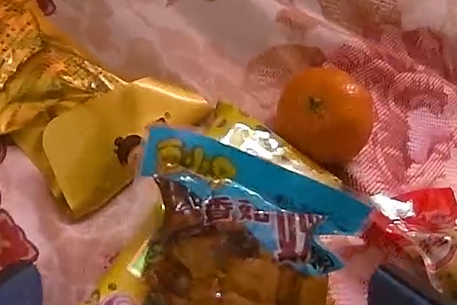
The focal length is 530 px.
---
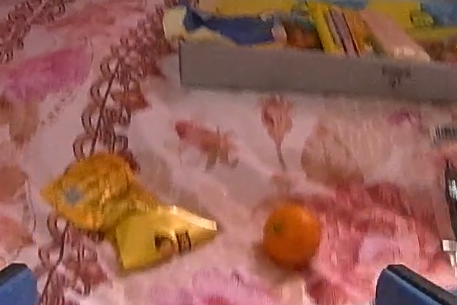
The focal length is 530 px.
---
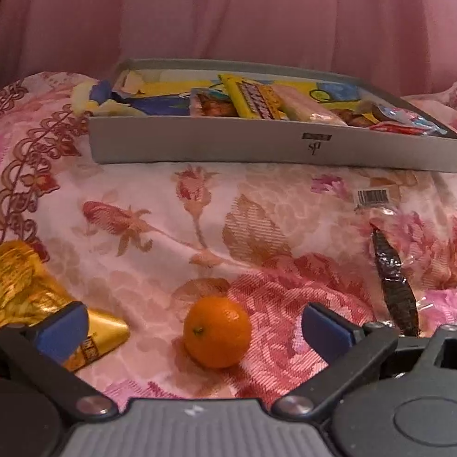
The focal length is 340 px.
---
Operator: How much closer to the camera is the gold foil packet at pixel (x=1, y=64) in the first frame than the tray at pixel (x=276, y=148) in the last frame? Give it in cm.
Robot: 6.5 cm
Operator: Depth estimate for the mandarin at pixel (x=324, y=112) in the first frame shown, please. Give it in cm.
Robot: Roughly 18.9 cm
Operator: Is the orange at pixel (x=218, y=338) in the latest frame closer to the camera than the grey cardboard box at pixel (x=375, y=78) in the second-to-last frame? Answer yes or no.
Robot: Yes
